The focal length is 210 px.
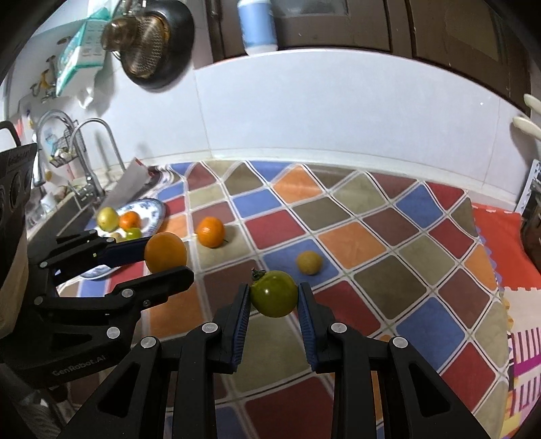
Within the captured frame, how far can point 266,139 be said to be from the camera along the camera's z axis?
365mm

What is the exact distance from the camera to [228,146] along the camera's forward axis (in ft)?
1.302

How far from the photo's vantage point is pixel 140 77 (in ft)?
0.933

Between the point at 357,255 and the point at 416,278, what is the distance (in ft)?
0.261

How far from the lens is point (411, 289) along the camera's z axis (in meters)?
0.189

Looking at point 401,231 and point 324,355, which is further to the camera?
point 401,231

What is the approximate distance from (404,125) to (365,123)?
7.0cm

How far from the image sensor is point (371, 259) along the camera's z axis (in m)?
0.229

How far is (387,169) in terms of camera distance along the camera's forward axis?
310 mm

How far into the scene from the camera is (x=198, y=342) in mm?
68

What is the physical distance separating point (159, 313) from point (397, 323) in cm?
25.3

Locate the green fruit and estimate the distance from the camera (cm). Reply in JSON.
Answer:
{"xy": [274, 298], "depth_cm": 10.6}

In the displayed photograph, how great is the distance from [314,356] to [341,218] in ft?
0.813

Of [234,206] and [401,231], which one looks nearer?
[401,231]

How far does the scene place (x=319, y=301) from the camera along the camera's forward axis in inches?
7.80

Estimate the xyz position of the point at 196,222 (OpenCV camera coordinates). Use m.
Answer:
(-0.124, -0.017, 0.321)

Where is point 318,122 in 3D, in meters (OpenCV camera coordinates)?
(0.076, -0.187, 0.313)

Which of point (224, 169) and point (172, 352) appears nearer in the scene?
point (172, 352)
